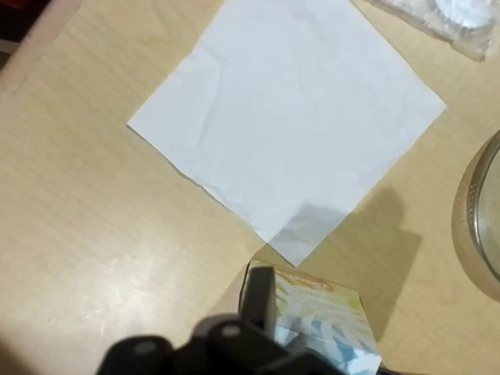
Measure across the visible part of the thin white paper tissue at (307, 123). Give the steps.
Real size ≈ 20.0 cm
Opposite edges: (204, 32), (375, 183)
Size in the image = sqrt((375 - 204)^2 + (183 - 32)^2) = 228 px
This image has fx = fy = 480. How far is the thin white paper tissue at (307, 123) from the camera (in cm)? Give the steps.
Distance from the camera = focal length * real size / size in the image = 480 * 20.0 / 228 = 42.1 cm
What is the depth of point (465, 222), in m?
0.475
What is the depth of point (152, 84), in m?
0.419
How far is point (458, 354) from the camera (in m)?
0.515
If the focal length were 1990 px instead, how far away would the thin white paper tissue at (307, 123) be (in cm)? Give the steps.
Distance from the camera = focal length * real size / size in the image = 1990 * 20.0 / 228 = 174.6 cm
